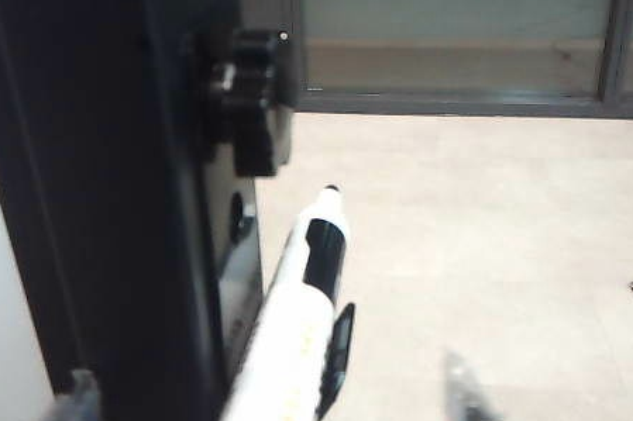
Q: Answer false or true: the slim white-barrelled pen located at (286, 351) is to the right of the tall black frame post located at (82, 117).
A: true
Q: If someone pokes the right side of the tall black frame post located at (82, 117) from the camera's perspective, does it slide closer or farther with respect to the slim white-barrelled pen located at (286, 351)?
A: farther
